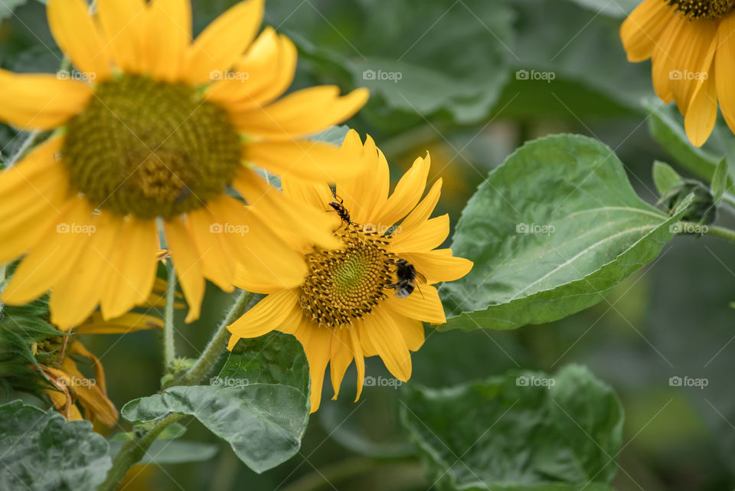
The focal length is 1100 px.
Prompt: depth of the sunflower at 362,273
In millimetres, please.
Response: About 480 mm.

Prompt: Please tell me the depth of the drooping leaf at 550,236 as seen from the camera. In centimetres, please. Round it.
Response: About 51 cm.

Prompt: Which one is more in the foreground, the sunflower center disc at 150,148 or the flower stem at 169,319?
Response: The sunflower center disc.

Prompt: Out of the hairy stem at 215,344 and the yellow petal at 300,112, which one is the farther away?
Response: The hairy stem.

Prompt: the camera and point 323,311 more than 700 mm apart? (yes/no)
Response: No.

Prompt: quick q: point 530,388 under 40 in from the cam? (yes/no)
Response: Yes.

